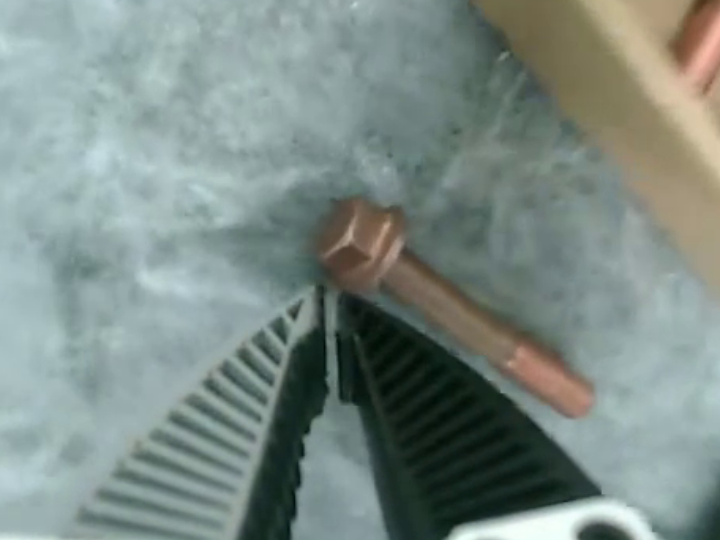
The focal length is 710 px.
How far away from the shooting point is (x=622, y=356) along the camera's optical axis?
150mm

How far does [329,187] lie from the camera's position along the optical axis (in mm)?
135

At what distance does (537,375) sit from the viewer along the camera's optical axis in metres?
0.144

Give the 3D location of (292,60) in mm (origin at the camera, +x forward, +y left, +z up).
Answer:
(129, 12, 38)

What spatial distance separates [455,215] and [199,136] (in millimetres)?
51

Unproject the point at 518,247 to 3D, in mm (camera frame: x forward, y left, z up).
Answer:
(142, -32, 5)

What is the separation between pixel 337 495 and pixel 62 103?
91 mm

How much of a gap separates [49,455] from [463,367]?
0.082 m

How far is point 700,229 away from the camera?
0.427 ft

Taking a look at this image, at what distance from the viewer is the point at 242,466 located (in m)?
0.090

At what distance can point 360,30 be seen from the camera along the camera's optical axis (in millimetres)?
129

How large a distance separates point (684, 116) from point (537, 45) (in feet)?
0.099

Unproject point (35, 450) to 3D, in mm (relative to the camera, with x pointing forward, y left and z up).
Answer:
(139, 60, -34)

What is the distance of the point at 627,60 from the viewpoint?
102mm

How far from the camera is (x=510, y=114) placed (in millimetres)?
136

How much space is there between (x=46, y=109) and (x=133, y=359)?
0.047 meters

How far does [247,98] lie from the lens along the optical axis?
0.130 meters

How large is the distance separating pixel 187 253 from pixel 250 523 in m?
0.063
